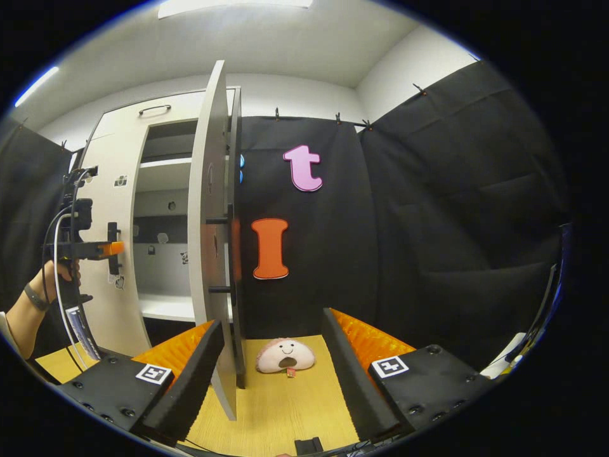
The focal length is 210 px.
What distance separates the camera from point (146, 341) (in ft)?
1.091

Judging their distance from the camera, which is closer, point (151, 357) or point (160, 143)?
point (151, 357)

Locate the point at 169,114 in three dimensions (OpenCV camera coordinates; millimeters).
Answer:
(-346, -362, 380)

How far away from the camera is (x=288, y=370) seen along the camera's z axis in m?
0.539

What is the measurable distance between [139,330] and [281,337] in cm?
65.3

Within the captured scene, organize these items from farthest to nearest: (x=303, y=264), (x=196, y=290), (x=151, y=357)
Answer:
(x=303, y=264) → (x=196, y=290) → (x=151, y=357)

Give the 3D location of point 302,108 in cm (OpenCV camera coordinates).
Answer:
(3.0, -109.5, 138.7)

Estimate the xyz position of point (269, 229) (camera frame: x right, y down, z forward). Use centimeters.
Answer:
(-14.2, 0.4, 83.4)

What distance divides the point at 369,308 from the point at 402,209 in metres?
0.526

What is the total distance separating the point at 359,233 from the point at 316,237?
198 mm

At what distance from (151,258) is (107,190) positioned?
363mm

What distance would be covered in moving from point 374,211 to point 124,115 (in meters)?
1.076

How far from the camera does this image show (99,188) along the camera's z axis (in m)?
0.316

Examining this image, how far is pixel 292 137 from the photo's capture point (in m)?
0.873

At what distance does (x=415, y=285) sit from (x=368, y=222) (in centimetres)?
37.5

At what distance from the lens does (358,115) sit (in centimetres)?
153.3

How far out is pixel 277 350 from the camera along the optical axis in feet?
1.861

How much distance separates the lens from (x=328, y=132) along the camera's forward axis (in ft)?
2.986

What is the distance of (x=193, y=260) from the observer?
18.2cm

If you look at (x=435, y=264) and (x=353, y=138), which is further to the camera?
(x=353, y=138)

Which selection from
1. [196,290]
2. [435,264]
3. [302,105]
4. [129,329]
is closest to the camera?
[196,290]

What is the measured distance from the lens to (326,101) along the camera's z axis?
4.800 feet
